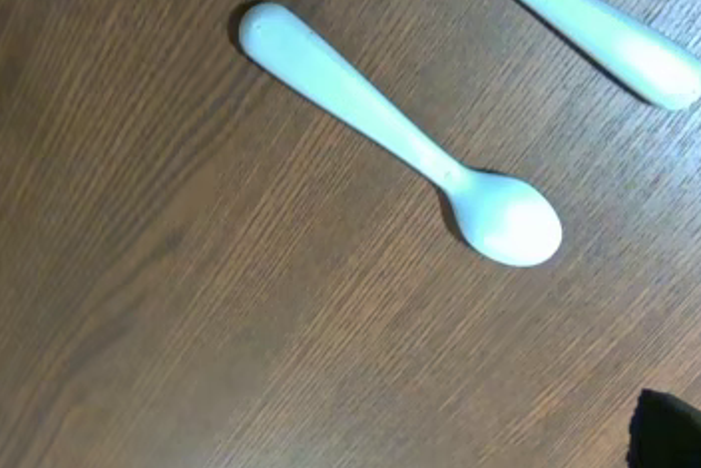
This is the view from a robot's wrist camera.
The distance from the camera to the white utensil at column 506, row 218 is 0.259 m.
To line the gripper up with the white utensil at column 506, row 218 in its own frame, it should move 0.087 m right and 0.045 m down.
